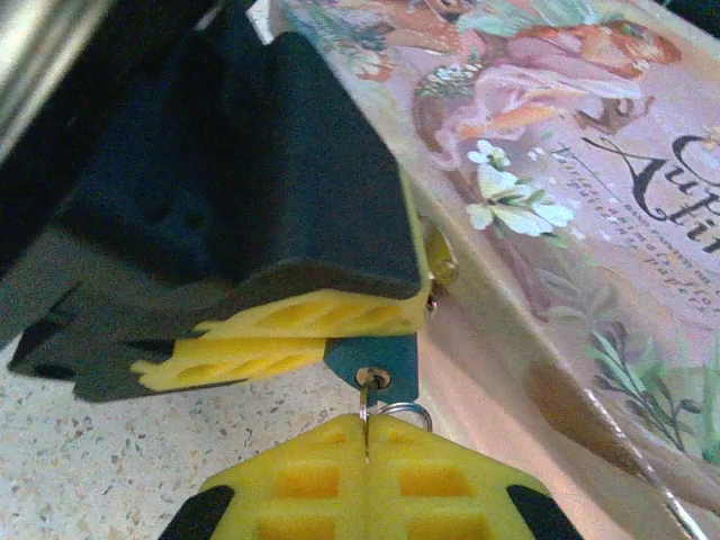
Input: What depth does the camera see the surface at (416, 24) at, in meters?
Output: 0.161 meters
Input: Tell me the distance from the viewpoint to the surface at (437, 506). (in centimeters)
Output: 5.9 centimeters
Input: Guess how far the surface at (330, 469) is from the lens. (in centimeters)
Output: 7.2 centimeters
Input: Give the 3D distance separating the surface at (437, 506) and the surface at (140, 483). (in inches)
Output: 4.8 inches
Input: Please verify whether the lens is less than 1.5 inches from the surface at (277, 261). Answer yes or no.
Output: No
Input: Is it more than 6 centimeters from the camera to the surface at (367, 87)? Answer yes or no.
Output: Yes
